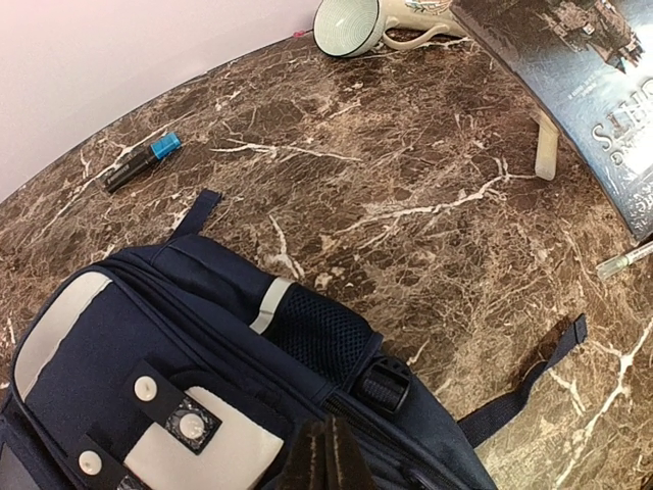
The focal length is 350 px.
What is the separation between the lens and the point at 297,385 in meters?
0.20

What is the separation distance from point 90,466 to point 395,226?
292 mm

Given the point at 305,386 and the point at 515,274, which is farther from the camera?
the point at 515,274

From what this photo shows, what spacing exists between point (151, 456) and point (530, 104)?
511 millimetres

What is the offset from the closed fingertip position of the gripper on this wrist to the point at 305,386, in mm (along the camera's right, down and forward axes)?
(-10, 28, 103)

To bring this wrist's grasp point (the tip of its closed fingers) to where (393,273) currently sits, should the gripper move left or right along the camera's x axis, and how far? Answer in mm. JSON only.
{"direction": "right", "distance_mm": 60}

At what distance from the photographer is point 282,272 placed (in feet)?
0.98

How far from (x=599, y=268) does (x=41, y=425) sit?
1.519 feet

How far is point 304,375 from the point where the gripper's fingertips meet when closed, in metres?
0.11

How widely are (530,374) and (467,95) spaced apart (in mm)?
323

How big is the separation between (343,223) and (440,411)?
180 mm

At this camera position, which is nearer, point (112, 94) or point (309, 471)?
point (309, 471)

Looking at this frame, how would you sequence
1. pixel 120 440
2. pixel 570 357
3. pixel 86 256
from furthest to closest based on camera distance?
pixel 86 256 > pixel 570 357 > pixel 120 440

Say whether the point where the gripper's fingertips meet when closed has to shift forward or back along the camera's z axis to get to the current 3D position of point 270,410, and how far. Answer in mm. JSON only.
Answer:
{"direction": "forward", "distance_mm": 78}

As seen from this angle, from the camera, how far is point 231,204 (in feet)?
1.11

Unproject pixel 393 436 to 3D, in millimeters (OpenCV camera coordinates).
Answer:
(45, 113, 185)

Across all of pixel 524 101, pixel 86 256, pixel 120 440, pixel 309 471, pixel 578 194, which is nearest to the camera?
pixel 309 471

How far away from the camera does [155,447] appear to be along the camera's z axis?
155 millimetres

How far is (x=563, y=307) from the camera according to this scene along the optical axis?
0.25 metres

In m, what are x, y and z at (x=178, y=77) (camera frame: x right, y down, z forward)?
(-0.214, -0.260, 0.466)

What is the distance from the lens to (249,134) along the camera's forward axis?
0.38 metres

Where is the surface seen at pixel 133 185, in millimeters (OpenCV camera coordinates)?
(-218, -72, 370)

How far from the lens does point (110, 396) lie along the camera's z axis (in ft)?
0.55

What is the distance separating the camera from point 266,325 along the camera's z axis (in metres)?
0.23

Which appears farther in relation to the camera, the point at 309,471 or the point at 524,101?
the point at 524,101

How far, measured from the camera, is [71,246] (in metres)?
0.34

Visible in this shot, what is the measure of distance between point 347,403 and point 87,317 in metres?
0.17
